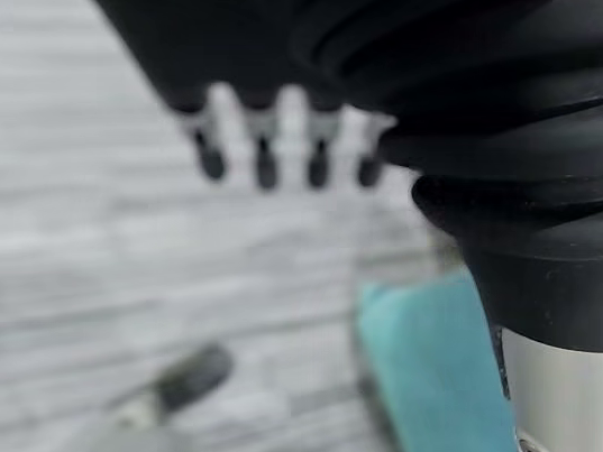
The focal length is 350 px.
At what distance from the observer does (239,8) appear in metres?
0.073

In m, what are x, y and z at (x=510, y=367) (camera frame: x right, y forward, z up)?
(0.064, 0.105, -0.044)

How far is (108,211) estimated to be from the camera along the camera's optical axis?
0.583 meters

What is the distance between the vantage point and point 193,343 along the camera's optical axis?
539 millimetres

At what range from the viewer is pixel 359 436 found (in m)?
0.533

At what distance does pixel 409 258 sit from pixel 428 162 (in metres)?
0.612

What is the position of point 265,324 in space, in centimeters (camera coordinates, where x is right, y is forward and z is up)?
(-5.9, 56.8, -16.3)

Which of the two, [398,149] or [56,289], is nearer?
[398,149]

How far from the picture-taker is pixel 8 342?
49.3cm

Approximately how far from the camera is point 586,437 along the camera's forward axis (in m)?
0.101

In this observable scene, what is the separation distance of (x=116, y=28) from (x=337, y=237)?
57.7cm

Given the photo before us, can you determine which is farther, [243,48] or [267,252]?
[267,252]

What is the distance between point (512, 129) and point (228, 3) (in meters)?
0.058

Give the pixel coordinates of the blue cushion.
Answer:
(435, 390)

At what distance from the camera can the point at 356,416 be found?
1.779ft

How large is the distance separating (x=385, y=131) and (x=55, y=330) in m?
0.592

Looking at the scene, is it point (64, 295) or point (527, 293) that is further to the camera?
point (64, 295)

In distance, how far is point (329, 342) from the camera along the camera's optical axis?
575mm
